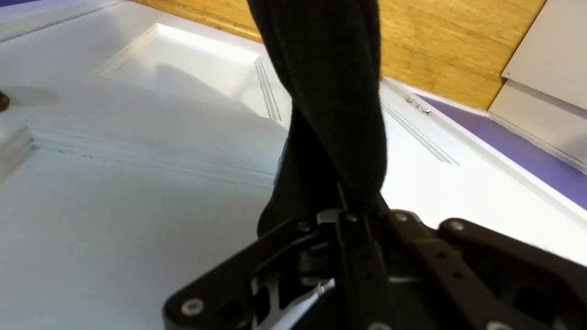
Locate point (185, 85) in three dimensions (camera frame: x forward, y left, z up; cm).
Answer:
(58.6, 19.1, 14.2)

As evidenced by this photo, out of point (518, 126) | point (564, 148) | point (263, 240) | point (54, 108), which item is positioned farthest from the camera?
point (518, 126)

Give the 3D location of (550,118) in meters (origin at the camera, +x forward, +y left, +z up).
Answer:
(1.179, -0.892, 0.167)

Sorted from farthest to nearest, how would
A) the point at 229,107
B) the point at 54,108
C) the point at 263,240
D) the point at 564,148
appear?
the point at 564,148 → the point at 229,107 → the point at 54,108 → the point at 263,240

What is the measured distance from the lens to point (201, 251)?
279mm

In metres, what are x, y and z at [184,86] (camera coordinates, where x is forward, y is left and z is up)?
(0.575, 0.190, 0.136)

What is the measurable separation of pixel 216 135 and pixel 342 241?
36.1 centimetres

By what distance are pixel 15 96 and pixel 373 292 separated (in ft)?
1.464

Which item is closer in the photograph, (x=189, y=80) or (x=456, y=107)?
(x=189, y=80)

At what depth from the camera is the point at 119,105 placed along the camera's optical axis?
429mm

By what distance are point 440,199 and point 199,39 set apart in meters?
0.761

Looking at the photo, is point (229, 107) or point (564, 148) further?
point (564, 148)

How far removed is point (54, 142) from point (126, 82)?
0.652ft

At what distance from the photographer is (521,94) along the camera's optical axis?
1.313 meters

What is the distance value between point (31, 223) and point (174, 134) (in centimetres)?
18.5

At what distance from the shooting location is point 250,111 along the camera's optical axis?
0.573 meters

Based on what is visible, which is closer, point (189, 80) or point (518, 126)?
point (189, 80)

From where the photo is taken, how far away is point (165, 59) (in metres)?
0.676

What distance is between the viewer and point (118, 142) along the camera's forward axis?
1.167 ft

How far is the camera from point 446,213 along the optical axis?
0.477 m

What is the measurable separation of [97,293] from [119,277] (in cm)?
1.7

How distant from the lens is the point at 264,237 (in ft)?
0.377

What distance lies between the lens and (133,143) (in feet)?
1.188
